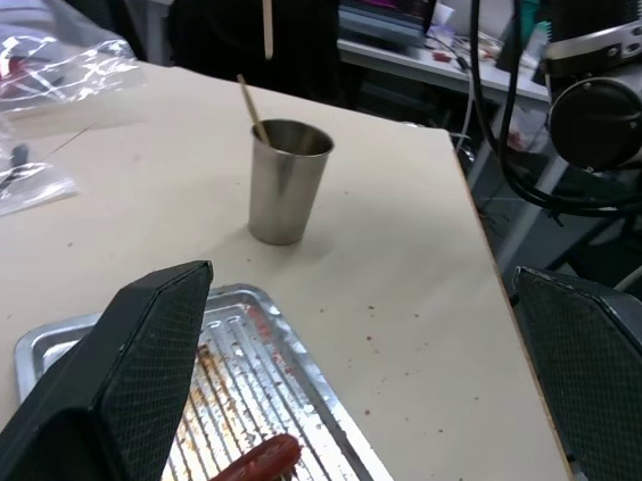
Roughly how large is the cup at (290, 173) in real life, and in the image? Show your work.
True size ≈ 10.2 cm
Endpoints: (288, 244), (293, 120)
Size in the image = √((293 - 288)² + (244 - 120)²) = 124 px
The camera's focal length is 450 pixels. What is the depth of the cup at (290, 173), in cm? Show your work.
Depth = focal length × true size / size in the image = 450 × 10.2 / 124 = 37.0 cm
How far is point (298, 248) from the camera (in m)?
0.362
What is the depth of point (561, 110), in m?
0.312
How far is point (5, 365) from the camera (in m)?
0.221
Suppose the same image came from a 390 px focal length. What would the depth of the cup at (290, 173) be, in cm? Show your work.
Depth = focal length × true size / size in the image = 390 × 10.2 / 124 = 32.1 cm
